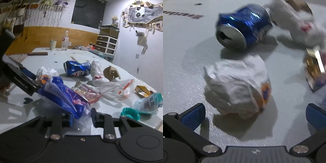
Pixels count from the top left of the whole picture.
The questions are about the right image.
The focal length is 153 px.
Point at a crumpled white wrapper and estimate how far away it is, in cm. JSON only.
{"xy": [236, 85], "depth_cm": 13.7}
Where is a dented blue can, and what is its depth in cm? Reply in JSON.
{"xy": [243, 29], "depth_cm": 22.1}
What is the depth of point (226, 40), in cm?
23.7
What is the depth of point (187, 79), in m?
0.20
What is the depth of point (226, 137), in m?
0.14
